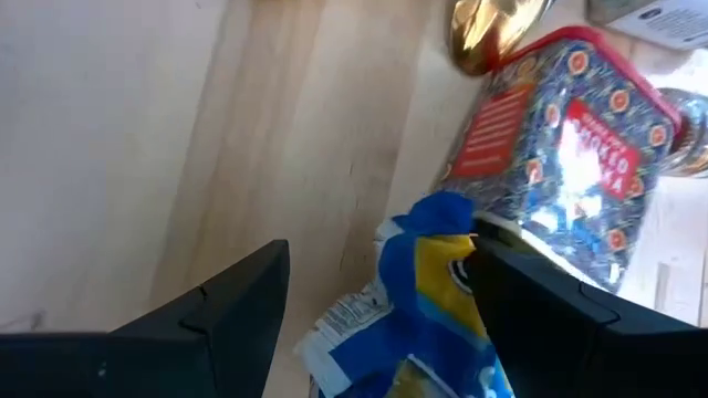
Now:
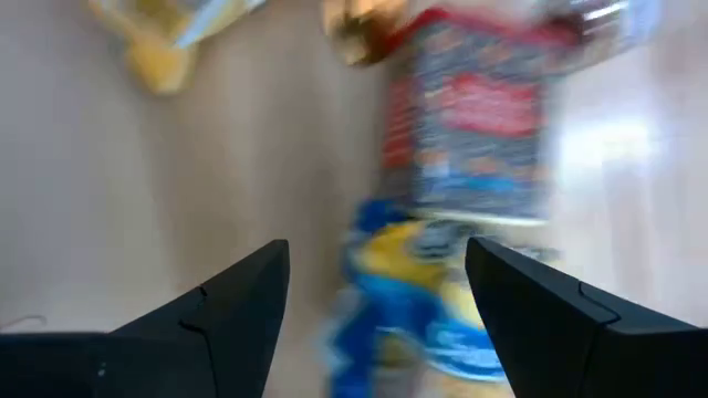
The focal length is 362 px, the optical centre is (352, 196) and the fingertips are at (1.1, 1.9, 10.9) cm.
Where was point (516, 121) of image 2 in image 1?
[618, 178]
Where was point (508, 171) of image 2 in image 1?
[598, 227]
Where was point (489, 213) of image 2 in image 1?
[569, 264]
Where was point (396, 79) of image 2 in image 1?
[498, 93]
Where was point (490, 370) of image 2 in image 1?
out of view
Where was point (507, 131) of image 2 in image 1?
[608, 184]
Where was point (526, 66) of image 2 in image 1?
[642, 128]
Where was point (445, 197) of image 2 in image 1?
[532, 220]
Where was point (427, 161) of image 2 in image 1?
[529, 172]
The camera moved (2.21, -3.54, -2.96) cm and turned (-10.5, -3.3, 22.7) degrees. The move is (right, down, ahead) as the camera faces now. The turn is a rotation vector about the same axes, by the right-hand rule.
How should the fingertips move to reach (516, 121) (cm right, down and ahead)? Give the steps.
Match in image 1: (618, 178)
Lens distortion: small
Without the rotation = (618, 178) rotated by (10.5, 3.3, -22.7) degrees = (623, -8)
Parallax in y = -8 - 121 = -129 px
Pixels from centre = -8 - 196 = -204 px
Depth = (focal length * move down - pixels from centre * move ahead) / parallax = (362 * (-3.54) - (-204) * (-2.96)) / (-129) = (-1281.48 - 603.84) / (-129) = -1885.32 / (-129) = 14.6 cm
Right of the camera = (x - centre x) * depth / focal length = (516 - 352) * 14.6 / 362 = 6.6 cm
Down from the camera = (y - centre y) * depth / focal length = (121 - 196) * 14.6 / 362 = -3.0 cm
Offset = (right, down, depth) - fingertips = (6.6, -3.0, 14.6) - (1.1, 1.9, 10.9) = (5.5, -4.9, 3.7) cm
Between the fingers? no
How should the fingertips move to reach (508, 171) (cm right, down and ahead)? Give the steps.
Match in image 1: (598, 227)
Lens distortion: small
Without the rotation = (598, 227) rotated by (10.5, 3.3, -22.7) degrees = (615, 53)
Parallax in y = 53 - 171 = -118 px
Pixels from centre = 53 - 196 = -143 px
Depth = (focal length * move down - pixels from centre * move ahead) / parallax = (362 * (-3.54) - (-143) * (-2.96)) / (-118) = (-1281.48 - 423.28) / (-118) = -1704.76 / (-118) = 14.4 cm
Right of the camera = (x - centre x) * depth / focal length = (508 - 352) * 14.4 / 362 = 6.2 cm
Down from the camera = (y - centre y) * depth / focal length = (171 - 196) * 14.4 / 362 = -1.0 cm
Offset = (right, down, depth) - fingertips = (6.2, -1.0, 14.4) - (1.1, 1.9, 10.9) = (5.1, -2.9, 3.5) cm
Between the fingers? no
